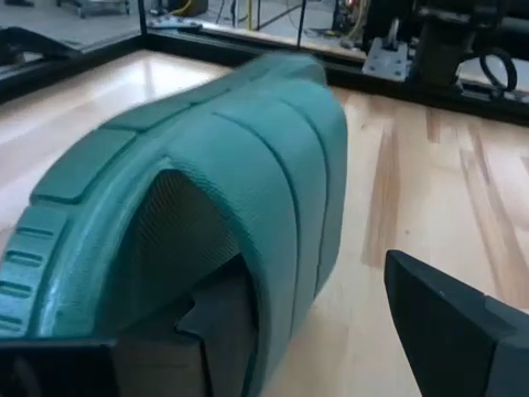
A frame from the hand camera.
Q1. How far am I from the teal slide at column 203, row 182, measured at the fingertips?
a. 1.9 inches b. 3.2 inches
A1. a

